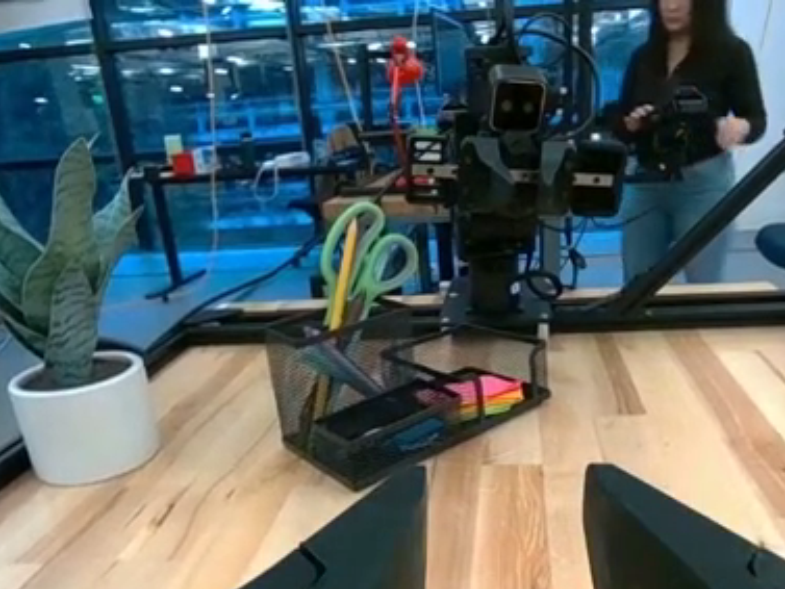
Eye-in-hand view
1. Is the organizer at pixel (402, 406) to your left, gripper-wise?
Yep
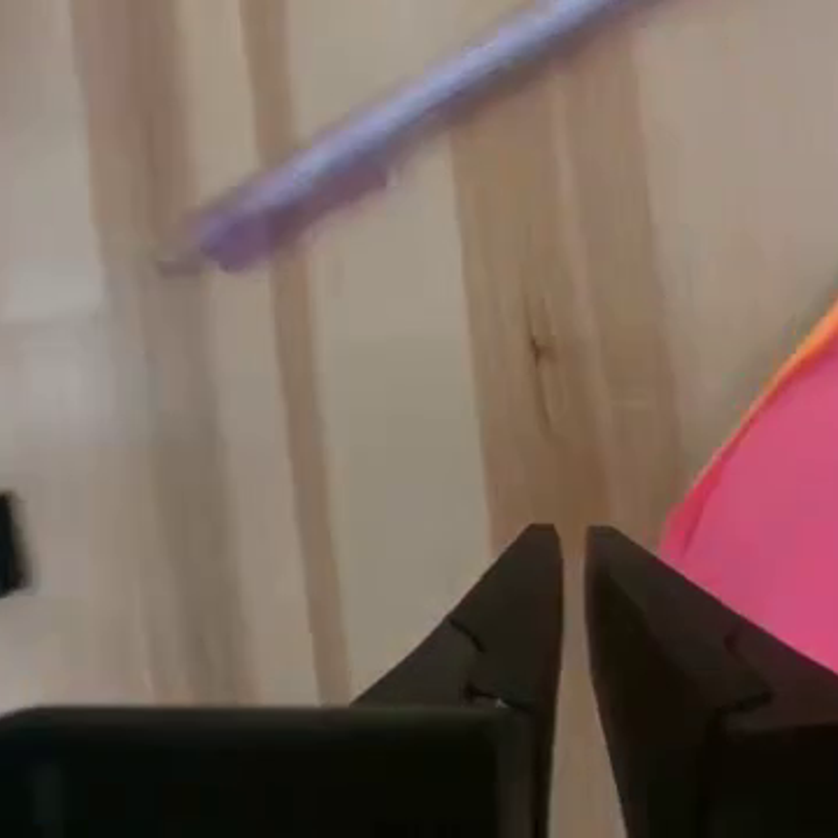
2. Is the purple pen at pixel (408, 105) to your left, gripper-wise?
Yep
